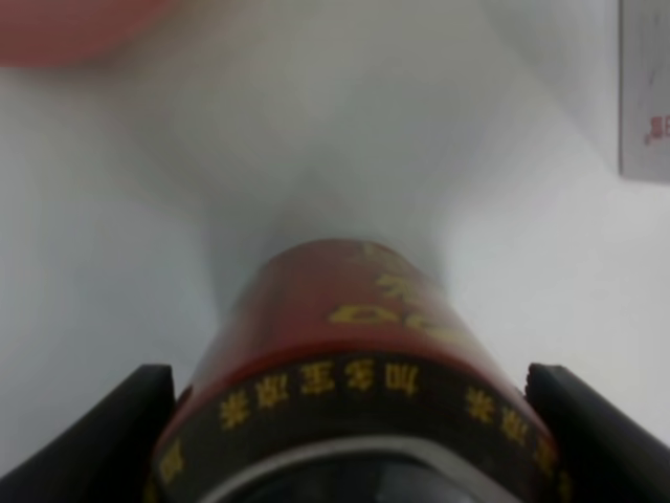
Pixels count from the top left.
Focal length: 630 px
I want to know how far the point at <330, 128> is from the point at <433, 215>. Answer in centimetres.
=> 3.8 cm
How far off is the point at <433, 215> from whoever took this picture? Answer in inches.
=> 7.0 in
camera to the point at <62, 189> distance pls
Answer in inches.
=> 6.7 in
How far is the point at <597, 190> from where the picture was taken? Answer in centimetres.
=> 17.7 cm
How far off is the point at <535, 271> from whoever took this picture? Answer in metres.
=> 0.181 m
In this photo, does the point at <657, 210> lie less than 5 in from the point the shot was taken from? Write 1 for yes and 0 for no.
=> 0
